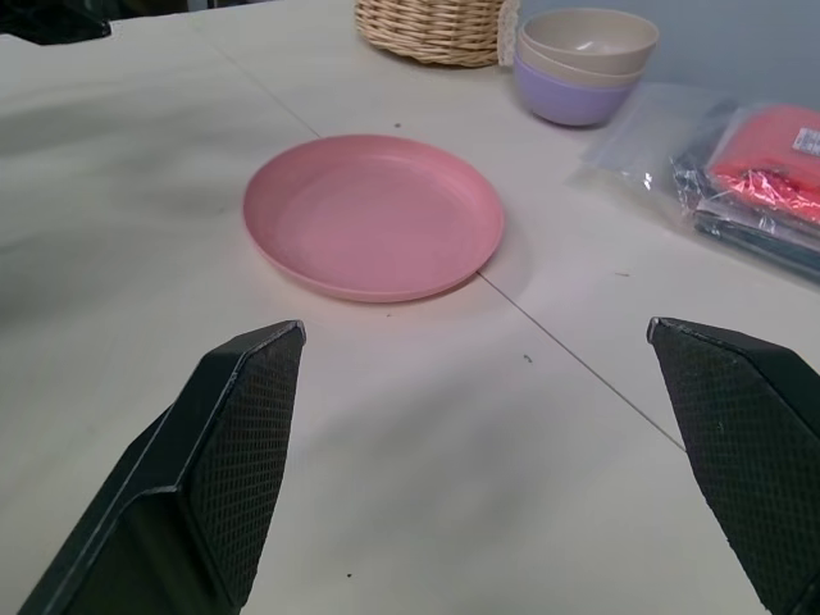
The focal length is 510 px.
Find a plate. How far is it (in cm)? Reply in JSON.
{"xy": [368, 218], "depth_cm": 40.9}
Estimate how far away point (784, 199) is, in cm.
38.9
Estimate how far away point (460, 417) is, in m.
0.293
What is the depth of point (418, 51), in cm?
59.7
